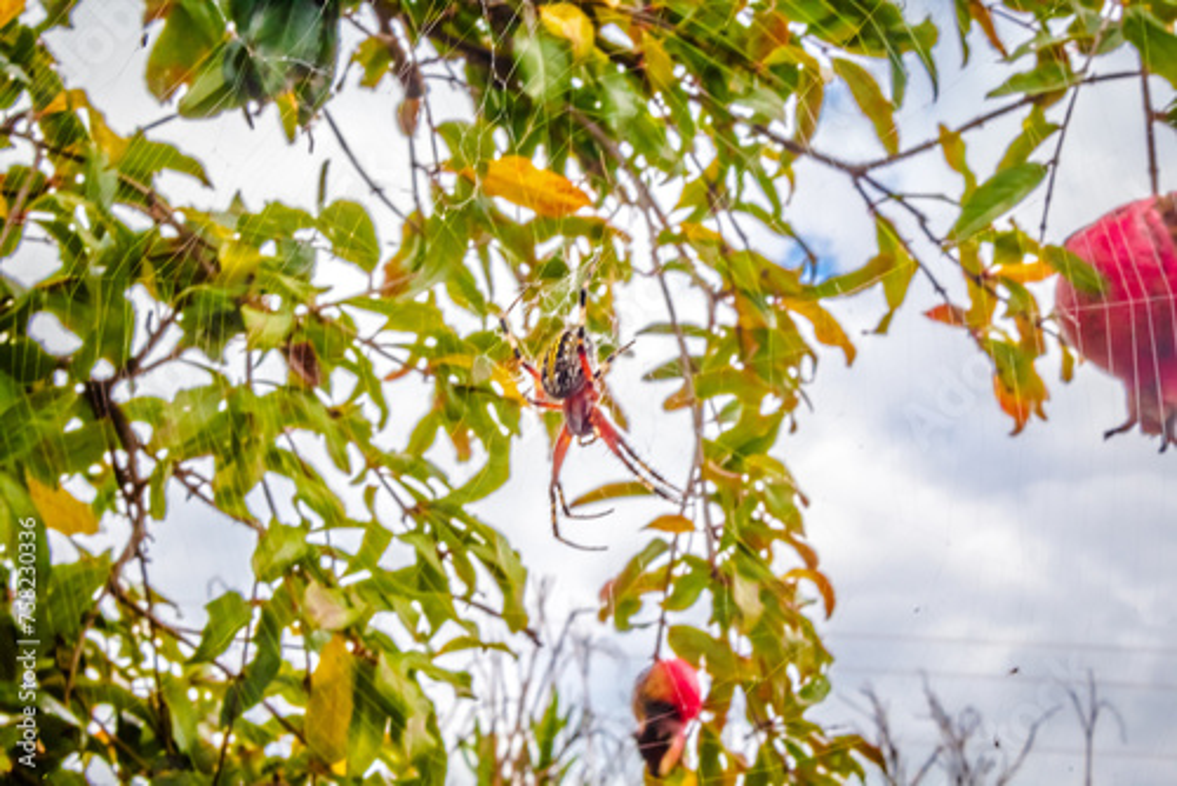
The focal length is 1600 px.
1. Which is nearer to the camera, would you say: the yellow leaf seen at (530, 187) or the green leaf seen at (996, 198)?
green leaf
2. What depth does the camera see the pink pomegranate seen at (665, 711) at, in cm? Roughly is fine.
70
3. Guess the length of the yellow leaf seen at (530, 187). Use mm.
60
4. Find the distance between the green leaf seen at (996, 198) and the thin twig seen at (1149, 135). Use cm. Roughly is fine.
8
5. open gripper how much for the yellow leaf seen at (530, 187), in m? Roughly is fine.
0.02
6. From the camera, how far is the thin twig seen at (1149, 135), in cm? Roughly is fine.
55
